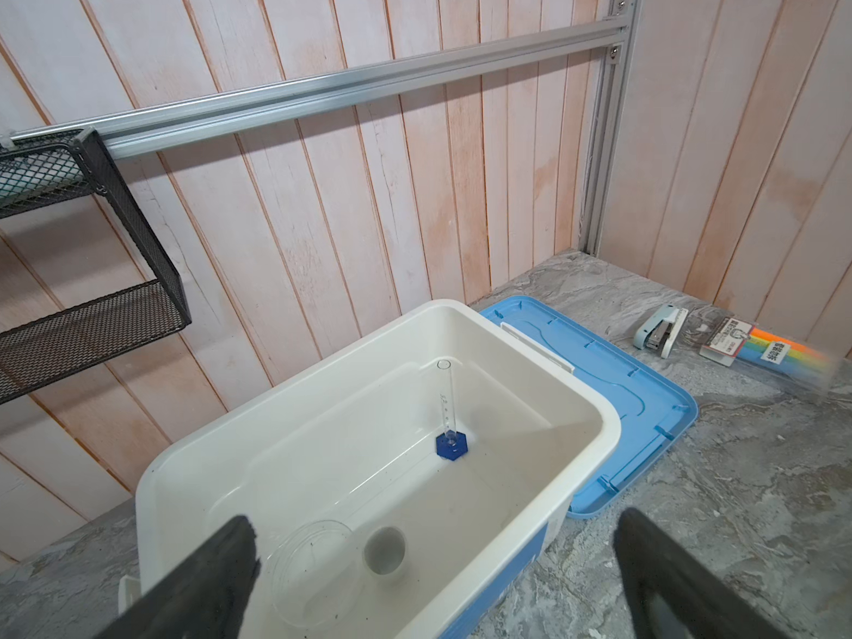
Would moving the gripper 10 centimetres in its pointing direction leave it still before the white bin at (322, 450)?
yes
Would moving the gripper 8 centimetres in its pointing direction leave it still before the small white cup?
yes
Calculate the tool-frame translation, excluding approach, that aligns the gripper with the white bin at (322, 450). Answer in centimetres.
left: 11.6 centimetres, then down: 20.4 centimetres
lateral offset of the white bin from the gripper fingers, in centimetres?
left: 11.6 centimetres
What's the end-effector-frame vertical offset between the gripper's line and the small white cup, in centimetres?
down: 26.3 centimetres
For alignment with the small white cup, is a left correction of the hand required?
yes
